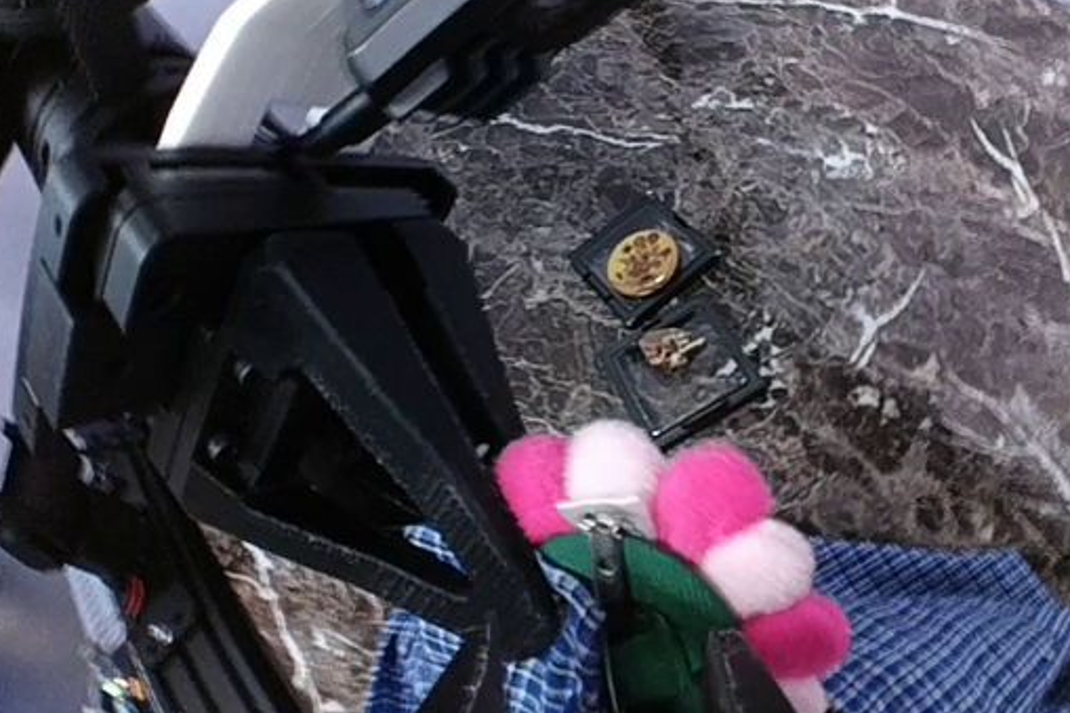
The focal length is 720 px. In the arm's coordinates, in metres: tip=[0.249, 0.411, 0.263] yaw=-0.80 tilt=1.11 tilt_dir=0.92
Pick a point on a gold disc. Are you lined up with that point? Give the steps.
Gold disc: pixel (646, 261)
Going straight down, the gripper lands at: (626, 669)
Gap right in the picture ~ -0.041 m, after correcting for the viewing angle (in raw pixels, the point is right of the landing spot)
Gap up in the picture ~ 0.255 m
Picture right, in the arm's axes = (cos(yaw), sin(yaw)) = (cos(-0.80), sin(-0.80)) = (0.697, -0.717)
Picture up, in the arm's axes = (-sin(yaw), cos(yaw)) = (0.717, 0.697)
Move = gap right * picture right + gap up * picture up = -0.041 * (0.697, -0.717) + 0.255 * (0.717, 0.697) = (0.154, 0.207) m
New position = tip + move = (0.249, 0.411) + (0.154, 0.207) = (0.403, 0.618) m
Length of the move = sqrt(0.154**2 + 0.207**2) = 0.258 m
Lined up (within 0.02 m)? 0.258 >= 0.02, so no
